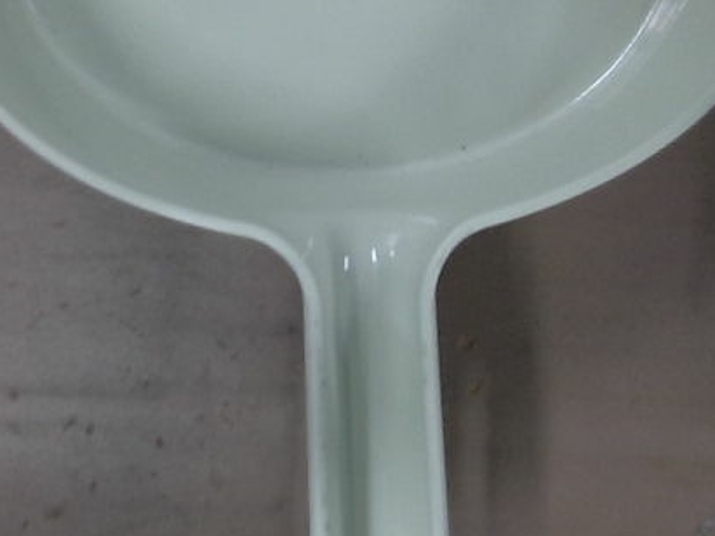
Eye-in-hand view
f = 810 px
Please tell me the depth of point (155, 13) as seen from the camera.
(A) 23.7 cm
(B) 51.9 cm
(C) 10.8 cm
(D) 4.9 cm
A
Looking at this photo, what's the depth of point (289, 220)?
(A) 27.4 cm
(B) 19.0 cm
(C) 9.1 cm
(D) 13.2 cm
B
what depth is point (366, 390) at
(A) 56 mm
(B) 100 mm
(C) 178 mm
C
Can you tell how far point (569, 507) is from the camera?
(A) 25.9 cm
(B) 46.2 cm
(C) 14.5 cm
A
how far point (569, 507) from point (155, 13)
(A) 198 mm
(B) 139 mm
A
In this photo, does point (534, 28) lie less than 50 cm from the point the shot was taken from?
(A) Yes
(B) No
A
